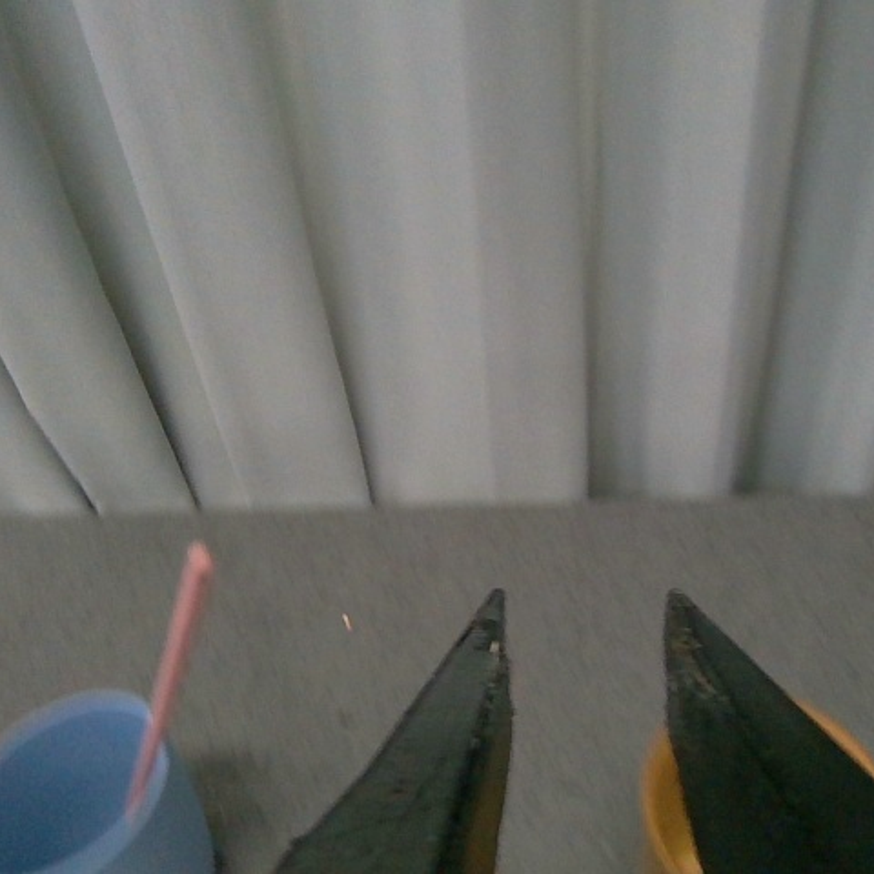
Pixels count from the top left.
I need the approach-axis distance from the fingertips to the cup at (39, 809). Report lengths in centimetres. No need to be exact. 11
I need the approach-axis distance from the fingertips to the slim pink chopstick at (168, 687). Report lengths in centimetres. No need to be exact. 11
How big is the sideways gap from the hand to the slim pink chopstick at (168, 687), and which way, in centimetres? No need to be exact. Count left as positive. +13
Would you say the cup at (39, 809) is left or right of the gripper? left
